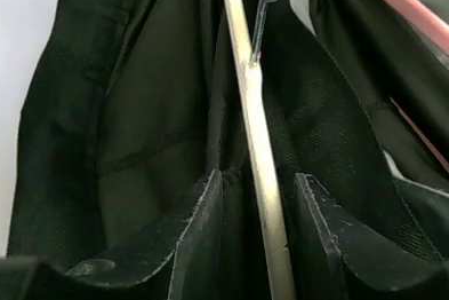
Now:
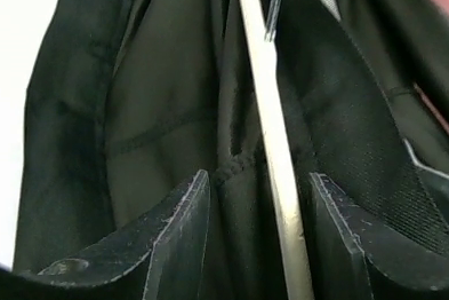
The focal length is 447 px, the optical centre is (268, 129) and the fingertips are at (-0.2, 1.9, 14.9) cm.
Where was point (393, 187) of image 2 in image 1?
[374, 196]
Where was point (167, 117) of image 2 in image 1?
[157, 138]
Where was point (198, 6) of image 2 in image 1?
[188, 31]
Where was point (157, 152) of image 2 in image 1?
[147, 171]
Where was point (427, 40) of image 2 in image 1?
[402, 57]
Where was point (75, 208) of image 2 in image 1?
[66, 226]
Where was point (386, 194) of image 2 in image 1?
[368, 203]
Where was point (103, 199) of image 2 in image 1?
[94, 217]
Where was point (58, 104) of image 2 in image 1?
[52, 125]
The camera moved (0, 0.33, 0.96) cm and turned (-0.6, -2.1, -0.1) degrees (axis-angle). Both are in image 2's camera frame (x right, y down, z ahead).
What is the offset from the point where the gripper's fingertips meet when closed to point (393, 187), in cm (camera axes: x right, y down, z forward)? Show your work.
In image 1: (374, 196)
Lens distortion: small
Without the rotation = (374, 196) rotated by (0.6, 2.1, 0.1) degrees = (391, 192)
Shift in y = 192 - 187 = 5 px, too small to triangulate
Depth ≈ 13.8 cm
Right of the camera = (x - centre x) × depth / focal length = (393 - 268) × 13.8 / 447 = 3.9 cm
Down from the camera = (y - centre y) × depth / focal length = (187 - 129) × 13.8 / 447 = 1.8 cm
Offset = (right, down, depth) - fingertips = (3.9, 1.8, 13.8) - (-0.2, 1.9, 14.9) = (4.1, -0.1, -1.1) cm
Between the fingers? maybe
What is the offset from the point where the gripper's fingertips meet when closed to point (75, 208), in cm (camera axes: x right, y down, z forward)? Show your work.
In image 1: (66, 226)
Lens distortion: too large to triangulate
Depth ≈ 19.6 cm
Right of the camera = (x - centre x) × depth / focal length = (75 - 268) × 19.6 / 447 = -8.5 cm
Down from the camera = (y - centre y) × depth / focal length = (208 - 129) × 19.6 / 447 = 3.5 cm
Offset = (right, down, depth) - fingertips = (-8.5, 3.5, 19.6) - (-0.2, 1.9, 14.9) = (-8.3, 1.6, 4.7) cm
Between the fingers? no
